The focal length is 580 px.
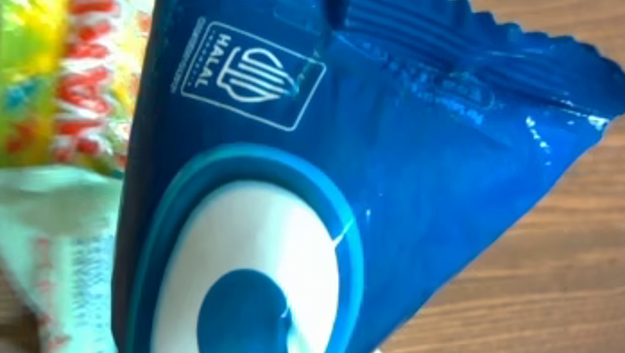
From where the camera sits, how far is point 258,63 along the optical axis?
61 millimetres

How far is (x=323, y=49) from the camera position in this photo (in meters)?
0.06

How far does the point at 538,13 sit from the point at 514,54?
28.4 cm

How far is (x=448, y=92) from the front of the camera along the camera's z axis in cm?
6.5

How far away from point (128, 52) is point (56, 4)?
0.112 ft

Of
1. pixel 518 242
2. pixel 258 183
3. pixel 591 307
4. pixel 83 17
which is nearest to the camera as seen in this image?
pixel 258 183

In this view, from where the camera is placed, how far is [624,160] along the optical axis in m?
0.36

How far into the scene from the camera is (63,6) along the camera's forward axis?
0.21m

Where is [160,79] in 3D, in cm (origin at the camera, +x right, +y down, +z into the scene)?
(-1.7, -1.1, 6.2)

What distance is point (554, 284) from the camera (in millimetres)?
360

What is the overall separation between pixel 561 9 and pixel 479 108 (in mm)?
299

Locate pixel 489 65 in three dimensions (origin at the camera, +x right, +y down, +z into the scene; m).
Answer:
(0.019, -0.012, 0.067)

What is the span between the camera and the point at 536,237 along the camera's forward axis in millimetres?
349

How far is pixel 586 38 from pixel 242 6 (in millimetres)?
323

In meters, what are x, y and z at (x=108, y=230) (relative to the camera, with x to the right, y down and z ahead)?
(-0.076, 0.020, 0.210)

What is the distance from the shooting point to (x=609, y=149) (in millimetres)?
360

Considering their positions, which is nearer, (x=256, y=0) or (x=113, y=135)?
(x=256, y=0)

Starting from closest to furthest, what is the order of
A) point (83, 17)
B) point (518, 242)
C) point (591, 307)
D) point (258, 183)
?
point (258, 183) → point (83, 17) → point (518, 242) → point (591, 307)

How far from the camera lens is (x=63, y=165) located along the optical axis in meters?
0.22

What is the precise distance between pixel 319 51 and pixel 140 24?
0.577 feet

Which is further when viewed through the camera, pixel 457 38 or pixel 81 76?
pixel 81 76

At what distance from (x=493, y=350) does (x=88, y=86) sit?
266 mm
